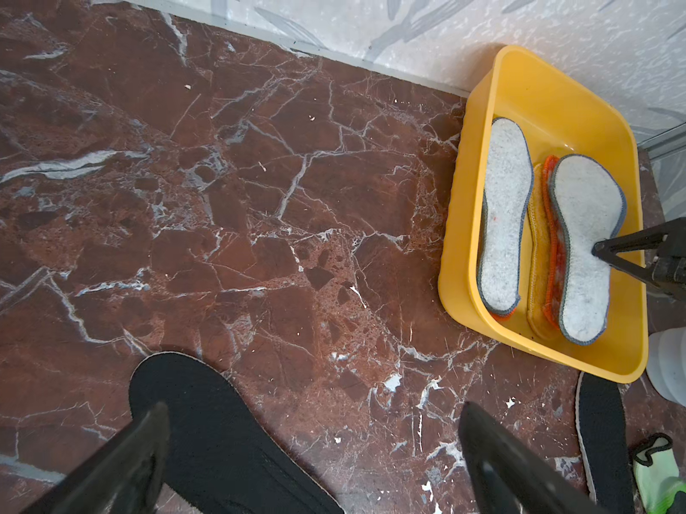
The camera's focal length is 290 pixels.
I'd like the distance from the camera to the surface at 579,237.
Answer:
38 cm
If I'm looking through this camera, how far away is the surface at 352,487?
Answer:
28 cm
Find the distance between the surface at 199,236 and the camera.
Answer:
27 cm
